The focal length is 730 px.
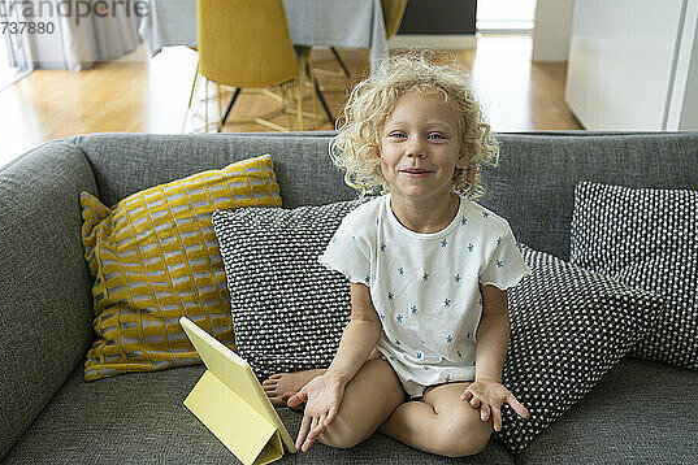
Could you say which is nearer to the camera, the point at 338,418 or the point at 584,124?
the point at 338,418

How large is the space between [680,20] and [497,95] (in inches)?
79.8

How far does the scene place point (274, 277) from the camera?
4.81 ft

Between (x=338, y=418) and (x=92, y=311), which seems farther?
(x=92, y=311)

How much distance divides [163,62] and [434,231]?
15.6 feet

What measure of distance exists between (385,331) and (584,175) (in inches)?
25.0

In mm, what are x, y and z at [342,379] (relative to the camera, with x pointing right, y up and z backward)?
(-11, -253, -1247)

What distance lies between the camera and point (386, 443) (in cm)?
128

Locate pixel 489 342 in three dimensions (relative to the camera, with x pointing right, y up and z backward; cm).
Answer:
(25, -19, -128)

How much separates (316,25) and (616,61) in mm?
1451

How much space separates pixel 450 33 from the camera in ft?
19.2

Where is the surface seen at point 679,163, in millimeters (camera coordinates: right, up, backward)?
(754, 159, -1658)

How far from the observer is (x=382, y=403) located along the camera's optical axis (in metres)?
1.28

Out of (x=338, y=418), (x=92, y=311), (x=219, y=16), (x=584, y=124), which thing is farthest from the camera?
(x=584, y=124)

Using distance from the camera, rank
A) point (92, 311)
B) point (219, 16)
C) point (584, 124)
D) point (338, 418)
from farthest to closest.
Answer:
point (584, 124) → point (219, 16) → point (92, 311) → point (338, 418)

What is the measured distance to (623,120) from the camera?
3.40m

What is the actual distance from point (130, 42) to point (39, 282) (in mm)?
5002

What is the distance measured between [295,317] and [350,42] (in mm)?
2310

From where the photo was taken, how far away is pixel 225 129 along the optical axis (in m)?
4.10

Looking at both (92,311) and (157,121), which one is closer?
(92,311)

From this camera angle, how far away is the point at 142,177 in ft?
5.60

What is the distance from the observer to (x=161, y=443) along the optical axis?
127 cm

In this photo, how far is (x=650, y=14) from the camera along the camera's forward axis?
3018mm
